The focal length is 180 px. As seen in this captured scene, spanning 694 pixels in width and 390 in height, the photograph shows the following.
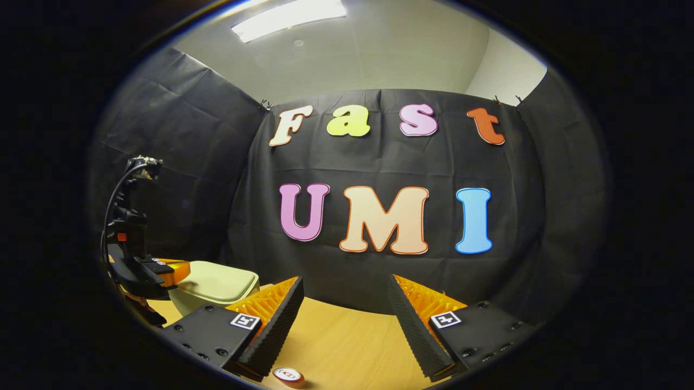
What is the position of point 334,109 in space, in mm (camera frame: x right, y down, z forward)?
(-51, -672, 871)

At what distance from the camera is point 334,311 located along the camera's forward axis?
670mm

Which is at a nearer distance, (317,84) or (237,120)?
(237,120)

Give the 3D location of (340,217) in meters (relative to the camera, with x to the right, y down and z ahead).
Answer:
(-0.010, 0.022, 0.728)

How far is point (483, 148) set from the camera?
562mm

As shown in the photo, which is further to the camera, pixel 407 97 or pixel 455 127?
pixel 407 97

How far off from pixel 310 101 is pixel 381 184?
83.9 centimetres

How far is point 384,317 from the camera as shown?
0.62m

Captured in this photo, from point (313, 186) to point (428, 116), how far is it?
696 mm

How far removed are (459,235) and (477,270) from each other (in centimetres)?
19.1

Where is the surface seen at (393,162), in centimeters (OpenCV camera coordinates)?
(20.9, -23.8, 69.8)

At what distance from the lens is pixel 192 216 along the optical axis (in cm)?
71.2

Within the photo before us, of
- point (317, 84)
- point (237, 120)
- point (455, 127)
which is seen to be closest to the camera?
point (455, 127)

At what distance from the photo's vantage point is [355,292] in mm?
681

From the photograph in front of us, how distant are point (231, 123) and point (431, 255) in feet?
4.42

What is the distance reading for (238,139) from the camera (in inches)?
35.84

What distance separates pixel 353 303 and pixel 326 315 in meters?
0.14

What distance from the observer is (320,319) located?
58.5 cm

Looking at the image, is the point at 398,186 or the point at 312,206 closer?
the point at 398,186

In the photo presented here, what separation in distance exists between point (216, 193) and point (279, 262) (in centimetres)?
59.1

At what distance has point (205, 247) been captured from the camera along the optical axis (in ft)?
2.64

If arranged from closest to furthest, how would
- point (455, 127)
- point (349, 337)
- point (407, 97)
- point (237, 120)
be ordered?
point (349, 337) → point (455, 127) → point (407, 97) → point (237, 120)

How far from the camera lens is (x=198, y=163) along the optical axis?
2.299 ft
